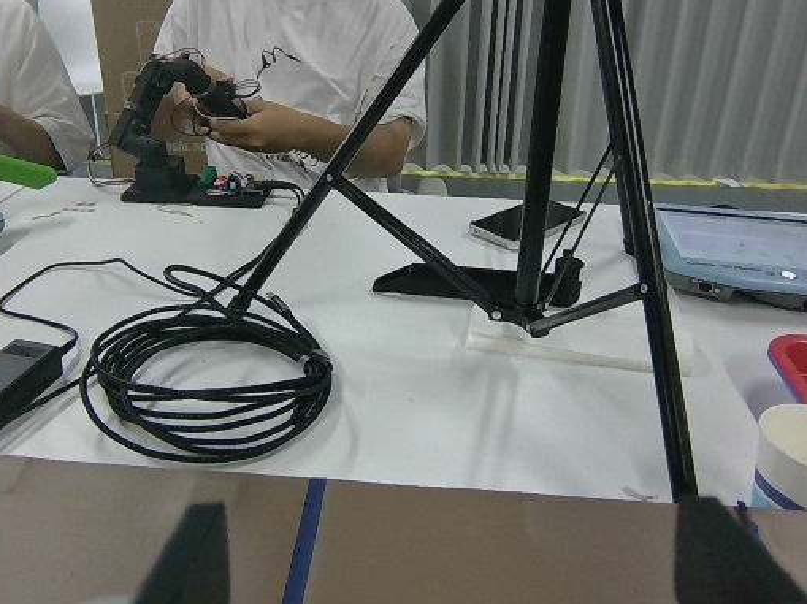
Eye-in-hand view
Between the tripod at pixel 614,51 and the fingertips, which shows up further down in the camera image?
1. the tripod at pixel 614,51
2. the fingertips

2. the fingertips

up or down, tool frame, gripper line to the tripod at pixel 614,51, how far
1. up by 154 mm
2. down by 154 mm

1. up by 154 mm

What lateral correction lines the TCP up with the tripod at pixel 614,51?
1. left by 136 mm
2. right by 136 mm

2. right by 136 mm

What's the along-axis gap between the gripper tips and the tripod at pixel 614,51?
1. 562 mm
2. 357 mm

2. 357 mm

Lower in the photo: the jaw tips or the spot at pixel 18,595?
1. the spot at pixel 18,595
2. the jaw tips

1. the spot at pixel 18,595

